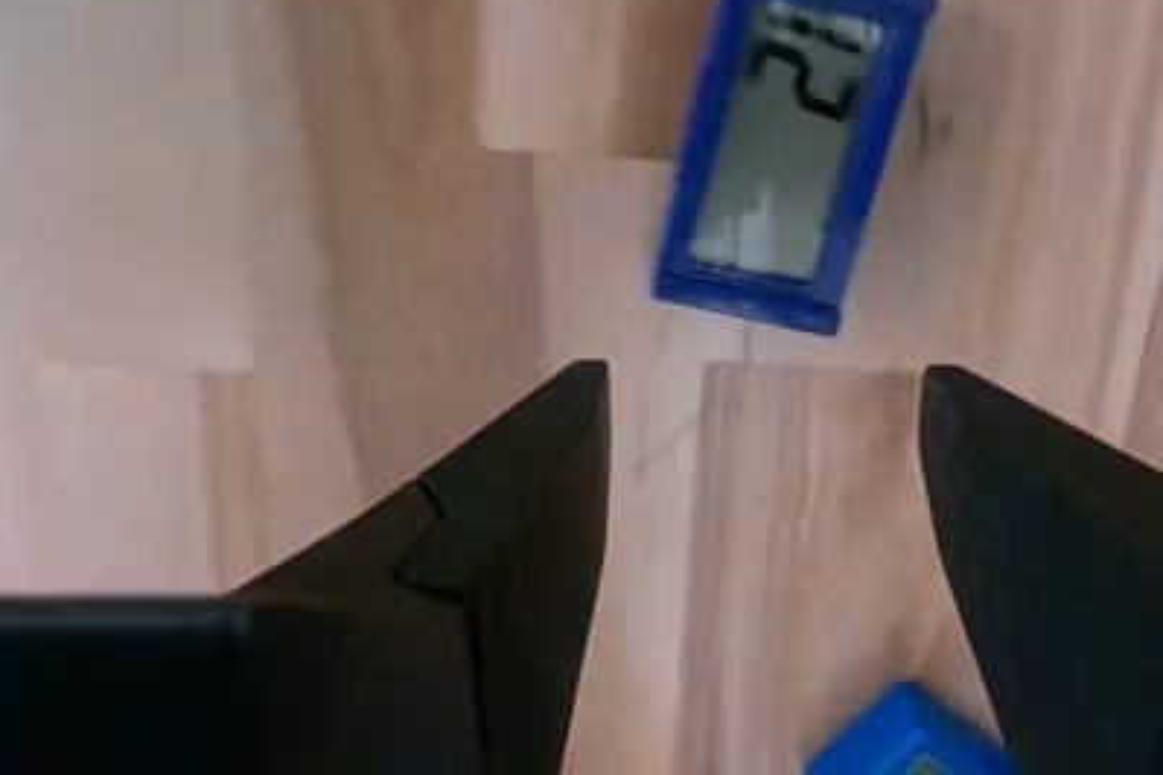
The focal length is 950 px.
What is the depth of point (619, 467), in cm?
19.1
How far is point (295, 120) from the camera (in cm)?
17.0
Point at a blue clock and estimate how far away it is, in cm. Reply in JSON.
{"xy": [820, 27], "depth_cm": 15.6}
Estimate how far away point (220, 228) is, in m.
0.175
